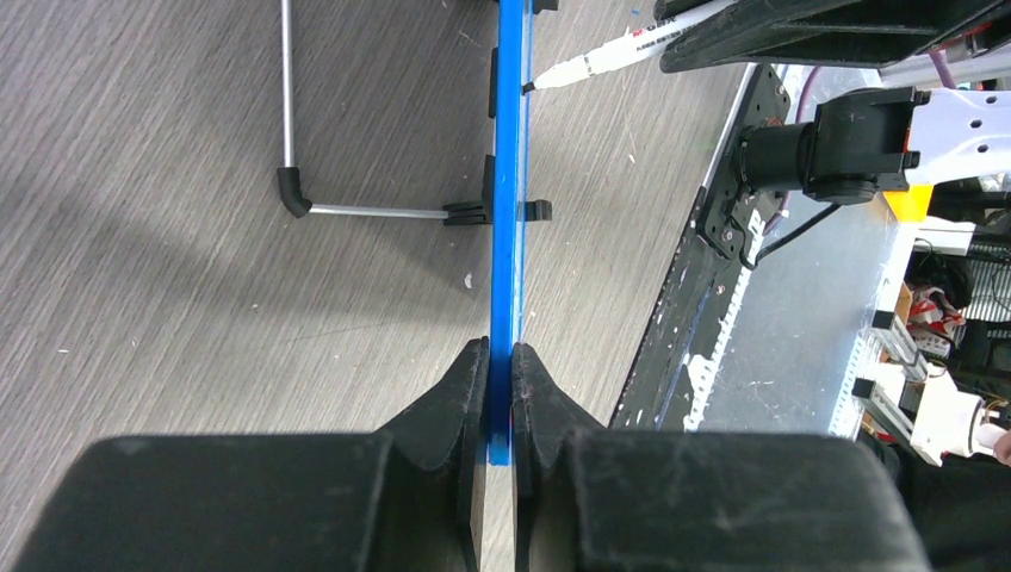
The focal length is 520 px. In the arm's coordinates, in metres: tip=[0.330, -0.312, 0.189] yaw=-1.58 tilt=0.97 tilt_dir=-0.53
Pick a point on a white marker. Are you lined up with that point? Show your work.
White marker: at (644, 42)
Where the gripper would land if lowered vertically: (320, 302)
Error right in the picture ≈ 0.064 m
Error up in the picture ≈ 0.102 m
Picture right, in the arm's axes = (cos(yaw), sin(yaw)) = (cos(-1.58), sin(-1.58)) = (-0.009, -1.000)
Picture up, in the arm's axes = (-sin(yaw), cos(yaw)) = (1.000, -0.009)
Move = error right × picture right + error up × picture up = 0.064 × (-0.009, -1.000) + 0.102 × (1.000, -0.009) = (0.101, -0.065) m
Target = tip + move = (0.330, -0.312) + (0.101, -0.065) = (0.431, -0.377) m
Length of the move = √(0.101² + (-0.065)²) = 0.120 m
Lined up (within 0.02 m)? 0.120 ≥ 0.02, so no
